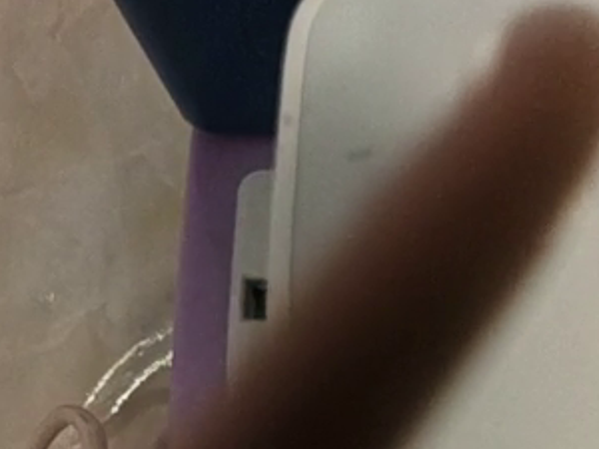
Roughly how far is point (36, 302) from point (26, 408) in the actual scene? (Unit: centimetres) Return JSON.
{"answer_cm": 2.0}

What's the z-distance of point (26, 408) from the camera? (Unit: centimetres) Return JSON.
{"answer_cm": 12.0}

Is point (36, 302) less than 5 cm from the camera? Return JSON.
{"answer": false}

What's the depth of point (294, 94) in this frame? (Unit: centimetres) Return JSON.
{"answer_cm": 4.8}

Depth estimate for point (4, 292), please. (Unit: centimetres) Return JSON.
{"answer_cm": 12.7}

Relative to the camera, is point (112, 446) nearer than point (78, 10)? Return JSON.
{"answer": true}

